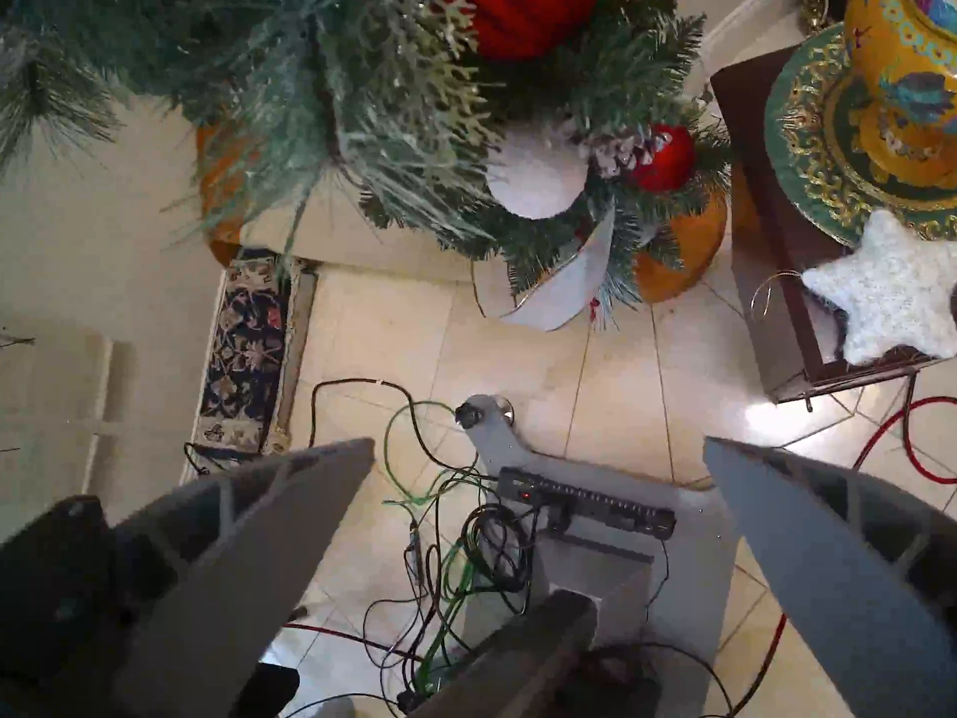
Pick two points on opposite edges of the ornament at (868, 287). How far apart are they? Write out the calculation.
Actual size ≈ 11.1 cm
Endpoints: (801, 276), (951, 301)
Size in the image = √((951 − 801)² + (301 − 276)²) = 152 px
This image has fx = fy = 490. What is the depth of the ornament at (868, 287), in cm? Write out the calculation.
Distance from the camera = focal length × actual size / size in the image = 490 × 11.1 / 152 = 35.8 cm
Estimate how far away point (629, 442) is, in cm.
109.6
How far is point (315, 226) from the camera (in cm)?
142.9
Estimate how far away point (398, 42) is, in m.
0.15
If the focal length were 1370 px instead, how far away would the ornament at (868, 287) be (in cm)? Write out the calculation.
Distance from the camera = focal length × actual size / size in the image = 1370 × 11.1 / 152 = 100.0 cm
